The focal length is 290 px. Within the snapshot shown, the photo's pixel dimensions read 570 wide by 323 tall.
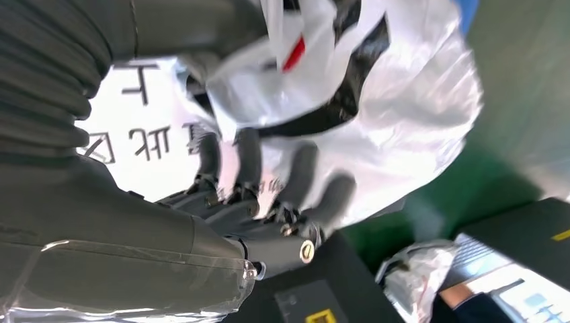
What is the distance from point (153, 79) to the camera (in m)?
0.216

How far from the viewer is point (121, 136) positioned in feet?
0.741

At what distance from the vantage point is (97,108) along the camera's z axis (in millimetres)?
210

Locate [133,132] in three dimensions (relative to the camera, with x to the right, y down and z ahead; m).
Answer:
(-0.120, -0.026, 0.229)

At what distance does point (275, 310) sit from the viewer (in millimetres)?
237

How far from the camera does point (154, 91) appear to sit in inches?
8.66

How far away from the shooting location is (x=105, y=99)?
0.209m

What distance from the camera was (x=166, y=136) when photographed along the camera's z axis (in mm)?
241

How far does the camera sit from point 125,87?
0.210 meters

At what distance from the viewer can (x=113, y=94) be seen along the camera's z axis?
0.209m

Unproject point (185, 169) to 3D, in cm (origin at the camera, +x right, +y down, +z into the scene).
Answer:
(-8.9, 0.4, 26.2)
